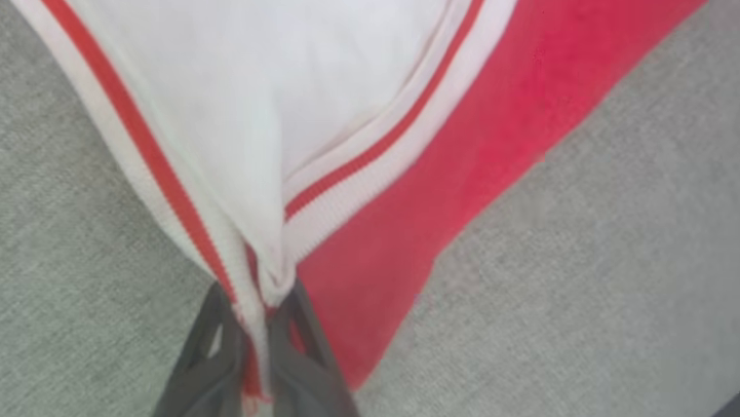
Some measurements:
In this photo, of the point at (703,326) and the garment at (508,63), the more distant one is the point at (703,326).
Comparing how far the point at (450,140) and the point at (62,184) are from the camera, the farther is the point at (450,140).
The depth at the point at (672,155) is 0.171 metres.
